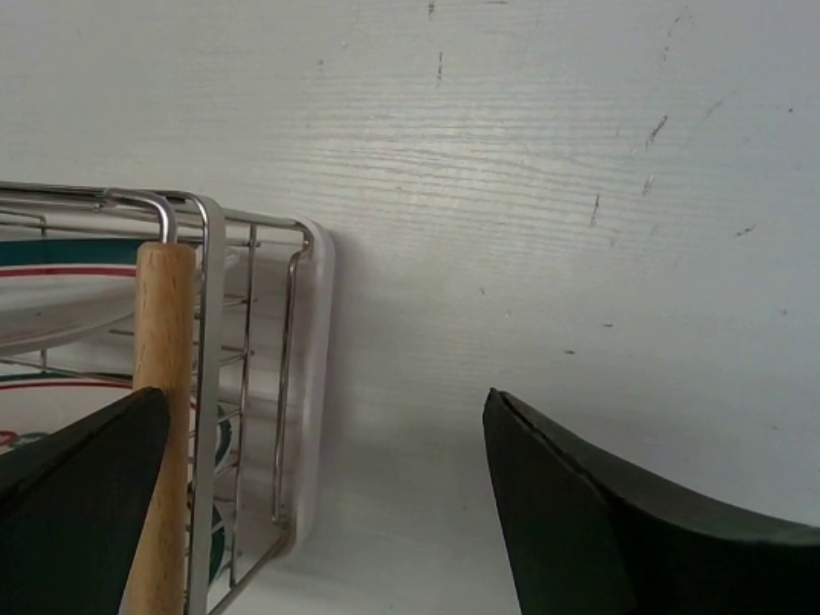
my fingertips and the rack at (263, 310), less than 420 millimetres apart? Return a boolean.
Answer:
True
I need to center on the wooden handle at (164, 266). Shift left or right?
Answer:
Left.
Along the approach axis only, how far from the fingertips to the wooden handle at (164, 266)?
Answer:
Approximately 25 millimetres.
